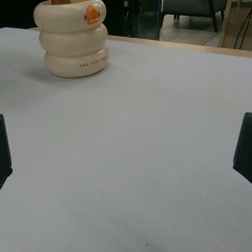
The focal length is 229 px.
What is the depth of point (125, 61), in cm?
39.0
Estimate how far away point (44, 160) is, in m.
0.20
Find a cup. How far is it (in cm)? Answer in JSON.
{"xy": [71, 40], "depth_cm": 30.8}
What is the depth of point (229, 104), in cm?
25.4
